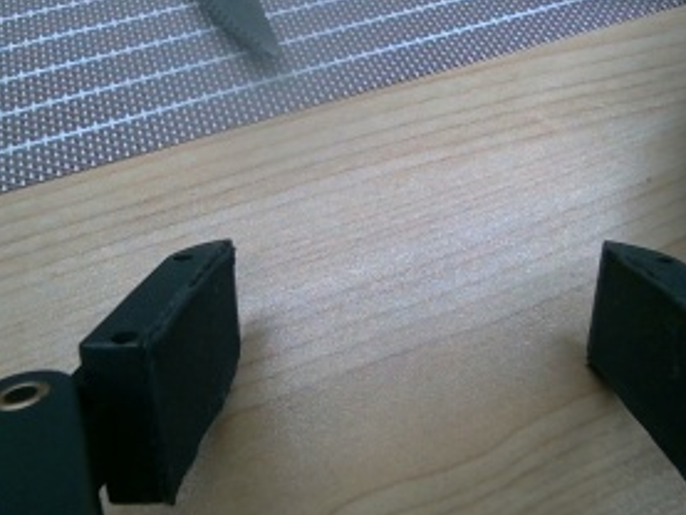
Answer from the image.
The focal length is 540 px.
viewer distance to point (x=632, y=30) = 14.6 centimetres
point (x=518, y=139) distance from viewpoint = 12.8 centimetres
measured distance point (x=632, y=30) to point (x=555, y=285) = 8.7 centimetres
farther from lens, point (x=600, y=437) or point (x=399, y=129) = Point (x=399, y=129)
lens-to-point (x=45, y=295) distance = 11.2 centimetres
